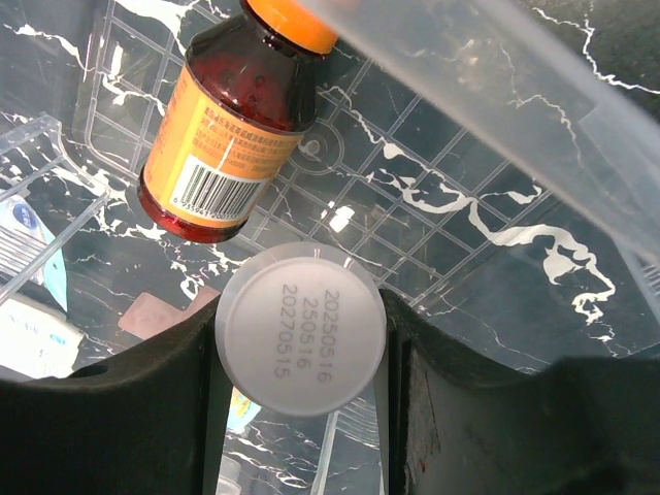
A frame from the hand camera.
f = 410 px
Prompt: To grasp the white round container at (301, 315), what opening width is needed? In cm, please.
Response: About 4.3 centimeters.

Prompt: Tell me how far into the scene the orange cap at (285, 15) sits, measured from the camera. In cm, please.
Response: About 10.7 centimeters.

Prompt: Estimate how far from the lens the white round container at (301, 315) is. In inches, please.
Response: About 4.0 inches.

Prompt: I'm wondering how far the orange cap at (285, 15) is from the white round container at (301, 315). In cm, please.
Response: About 7.9 centimeters.

